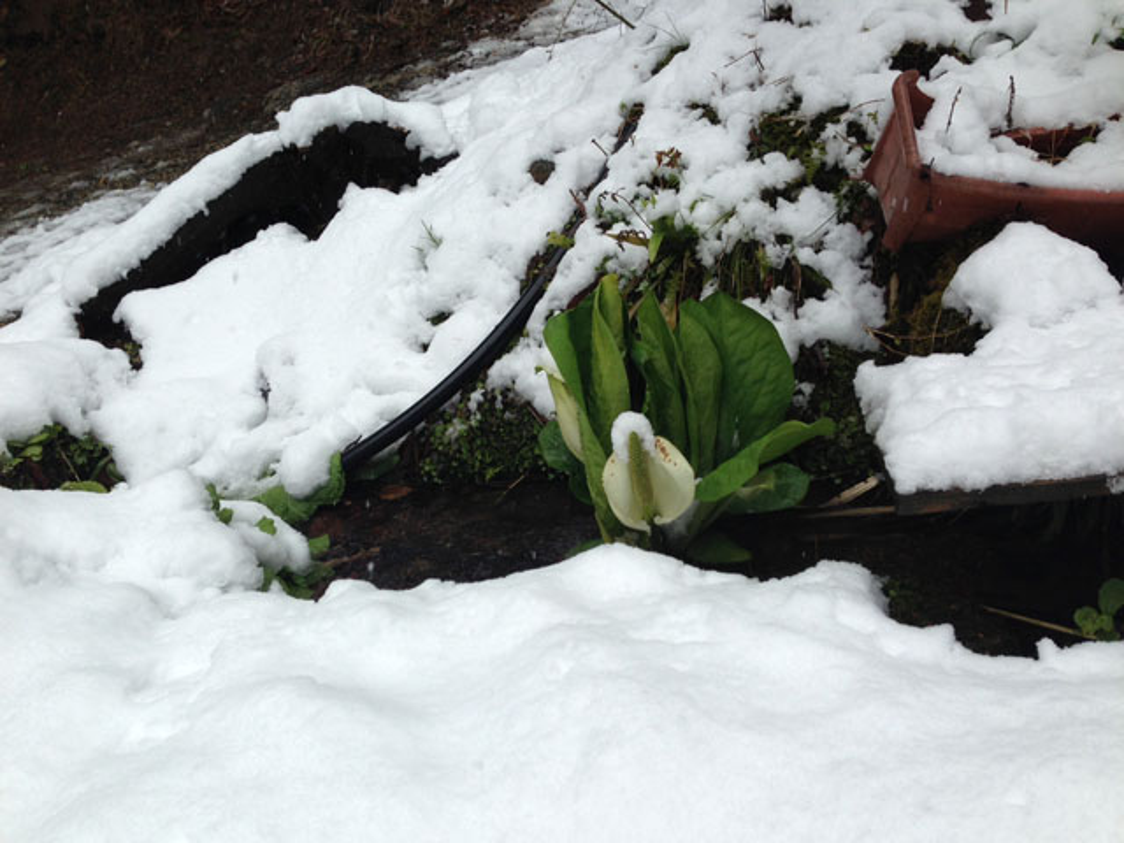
Report the depth value at the spot at (928, 525). (Unit: inches) Roughly is fine. 35 inches.
What is the true 3D distance from the broad green leaf located at (699, 385) to the wooden plank located at (1003, 496), in inches? Roughly is fine. 11 inches.
What distance is the red plastic container from the camera at, in inches? Roughly is fine. 34 inches.
Which is closer to where the photo was taken from, the broad green leaf located at (699, 385) or the wooden plank? The wooden plank.
Is the spot at (1005, 297) less than 50 inches from the camera? Yes.
The spot at (18, 385) from the red plastic container located at (972, 195), distance, in inches? Roughly is fine. 47 inches.
Based on this photo, what's the distance between the spot at (1005, 297) and the spot at (943, 552), in inches? Roughly is fine. 9 inches.
